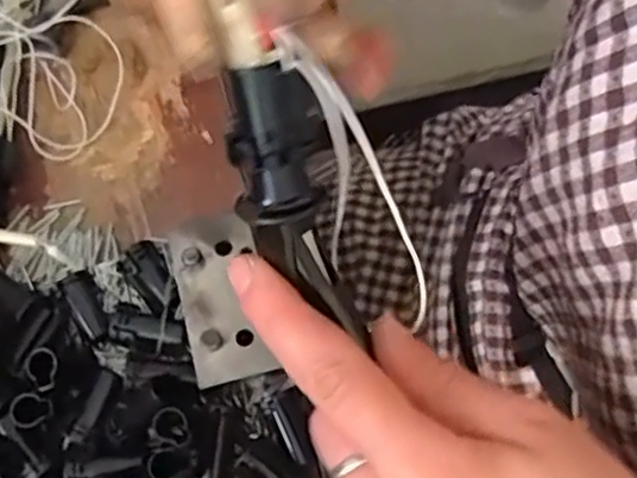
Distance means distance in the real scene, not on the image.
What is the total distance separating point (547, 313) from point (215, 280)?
0.150 meters

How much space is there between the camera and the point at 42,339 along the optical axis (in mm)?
365

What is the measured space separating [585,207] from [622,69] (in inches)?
1.75

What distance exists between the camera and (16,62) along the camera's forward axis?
41.8 centimetres

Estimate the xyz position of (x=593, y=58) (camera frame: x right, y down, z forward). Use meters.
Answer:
(0.087, -0.057, 0.240)

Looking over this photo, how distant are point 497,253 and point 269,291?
23.3 cm

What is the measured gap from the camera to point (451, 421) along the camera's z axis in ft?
0.695

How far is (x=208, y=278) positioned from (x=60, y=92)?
0.162 meters

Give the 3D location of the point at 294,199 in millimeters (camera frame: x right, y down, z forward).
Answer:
(-6, -10, 199)

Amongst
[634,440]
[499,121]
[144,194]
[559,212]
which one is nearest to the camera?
[634,440]

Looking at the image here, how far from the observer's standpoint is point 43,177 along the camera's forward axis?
415 mm

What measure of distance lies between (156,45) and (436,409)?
0.304 m

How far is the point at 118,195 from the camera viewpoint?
41.1cm

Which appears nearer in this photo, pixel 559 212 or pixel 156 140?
pixel 559 212

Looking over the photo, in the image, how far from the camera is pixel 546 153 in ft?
0.870

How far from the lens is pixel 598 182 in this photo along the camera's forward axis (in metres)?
0.235

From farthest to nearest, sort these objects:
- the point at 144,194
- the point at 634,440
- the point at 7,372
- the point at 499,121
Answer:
the point at 499,121 > the point at 144,194 > the point at 7,372 > the point at 634,440

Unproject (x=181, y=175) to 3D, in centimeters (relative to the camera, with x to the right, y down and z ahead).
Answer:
(-7.5, -3.5, 41.2)

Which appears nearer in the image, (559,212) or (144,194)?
(559,212)

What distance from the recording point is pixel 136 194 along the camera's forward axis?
0.408 m

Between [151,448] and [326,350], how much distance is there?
18.6 cm

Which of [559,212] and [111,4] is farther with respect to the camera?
[111,4]

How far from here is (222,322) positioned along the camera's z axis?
35.0 cm
